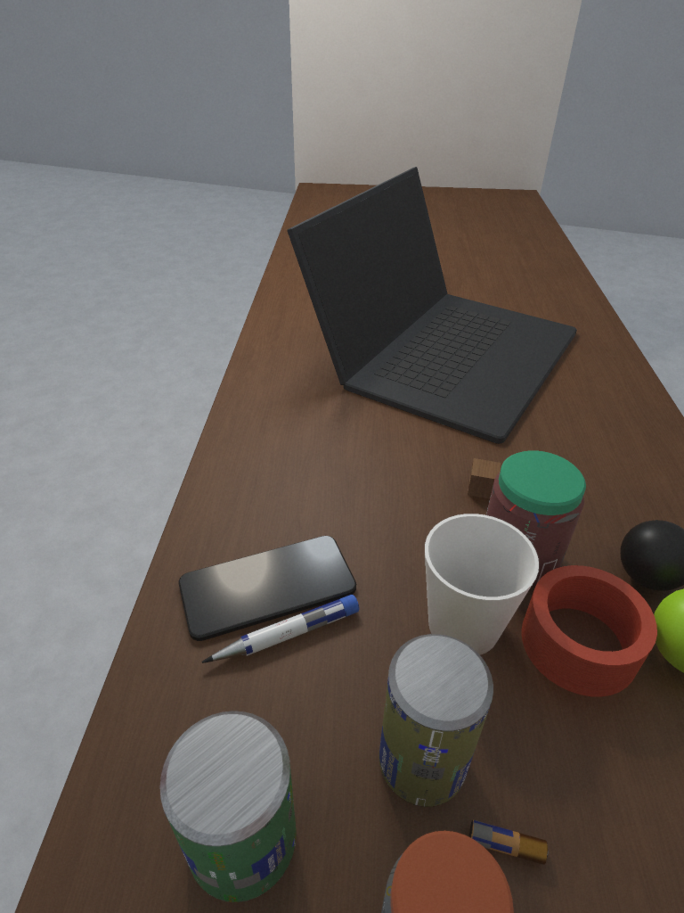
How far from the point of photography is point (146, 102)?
3787 millimetres

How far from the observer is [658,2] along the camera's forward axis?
2765 millimetres

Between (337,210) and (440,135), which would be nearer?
(337,210)

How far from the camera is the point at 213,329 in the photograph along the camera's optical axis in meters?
2.435

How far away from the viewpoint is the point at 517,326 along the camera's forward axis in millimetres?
974

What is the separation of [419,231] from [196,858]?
90.4 cm

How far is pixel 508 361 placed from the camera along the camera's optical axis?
2.916 feet

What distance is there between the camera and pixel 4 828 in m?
1.038

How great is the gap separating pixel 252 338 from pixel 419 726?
0.717m

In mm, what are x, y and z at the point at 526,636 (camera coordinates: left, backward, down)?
(-162, -525, 157)

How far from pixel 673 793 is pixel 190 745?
353mm

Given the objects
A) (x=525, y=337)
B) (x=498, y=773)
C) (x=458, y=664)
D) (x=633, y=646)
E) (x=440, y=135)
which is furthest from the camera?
(x=440, y=135)

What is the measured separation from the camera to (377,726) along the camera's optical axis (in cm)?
47.6

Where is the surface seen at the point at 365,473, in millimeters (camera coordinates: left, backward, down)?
(-28, -709, 21)

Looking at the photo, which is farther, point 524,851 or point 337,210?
point 337,210

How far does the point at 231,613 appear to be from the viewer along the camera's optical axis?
54.5 cm

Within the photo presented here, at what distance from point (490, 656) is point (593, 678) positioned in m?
0.084
